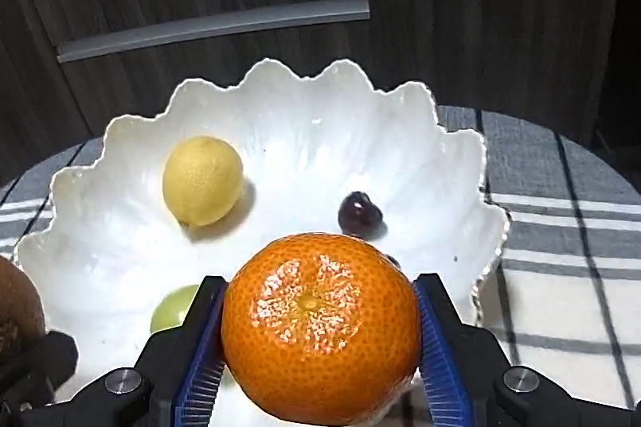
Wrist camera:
Hey, how wide's the lemon at (203,168)?
a) 53mm
b) 29mm
-> a
what is distance of the mandarin at (318,327) to the camera
a) 95mm
b) 325mm
c) 602mm
d) 176mm
-> a
Find the depth of the lemon at (203,168).
a) 620mm
b) 307mm
c) 152mm
-> b
